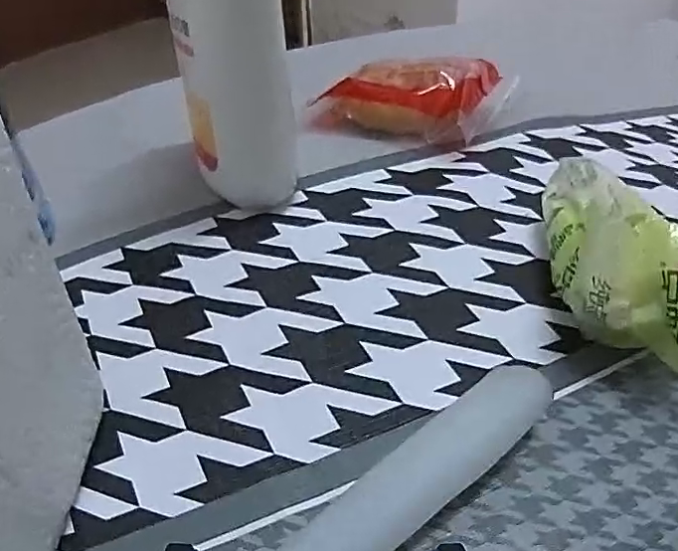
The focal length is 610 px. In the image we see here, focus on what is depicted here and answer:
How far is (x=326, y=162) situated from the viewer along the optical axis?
0.836 ft

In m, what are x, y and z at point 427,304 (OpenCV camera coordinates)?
(0.027, 0.009, 0.184)

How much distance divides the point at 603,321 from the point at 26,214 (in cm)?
14.1

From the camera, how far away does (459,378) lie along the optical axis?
16.2 cm

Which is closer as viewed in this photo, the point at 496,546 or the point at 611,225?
the point at 496,546

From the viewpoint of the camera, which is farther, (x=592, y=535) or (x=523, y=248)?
(x=523, y=248)

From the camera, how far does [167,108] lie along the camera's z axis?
12.30 inches

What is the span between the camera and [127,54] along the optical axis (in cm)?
286.0

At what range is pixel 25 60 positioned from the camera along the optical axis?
3.123m

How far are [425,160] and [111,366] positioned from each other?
0.152 m

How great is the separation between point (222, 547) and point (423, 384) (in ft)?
0.223

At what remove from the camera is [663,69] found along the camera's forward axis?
1.208 ft

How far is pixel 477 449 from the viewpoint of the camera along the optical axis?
13.2 centimetres

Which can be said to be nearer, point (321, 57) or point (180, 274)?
point (180, 274)

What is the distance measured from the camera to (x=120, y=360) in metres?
0.172

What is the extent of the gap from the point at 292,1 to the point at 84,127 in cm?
237.6

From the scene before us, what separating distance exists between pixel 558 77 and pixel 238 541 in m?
0.315

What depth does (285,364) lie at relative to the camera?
16.8 cm

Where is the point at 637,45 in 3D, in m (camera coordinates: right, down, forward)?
(0.225, -0.186, 0.407)

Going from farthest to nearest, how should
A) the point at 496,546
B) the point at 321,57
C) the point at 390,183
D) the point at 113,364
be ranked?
the point at 321,57 → the point at 390,183 → the point at 113,364 → the point at 496,546

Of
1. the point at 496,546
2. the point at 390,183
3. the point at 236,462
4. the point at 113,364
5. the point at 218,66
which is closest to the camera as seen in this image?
the point at 496,546

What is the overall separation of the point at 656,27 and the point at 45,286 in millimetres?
535

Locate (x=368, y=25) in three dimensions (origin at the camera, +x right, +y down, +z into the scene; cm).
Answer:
(8.5, -70.8, 162.0)
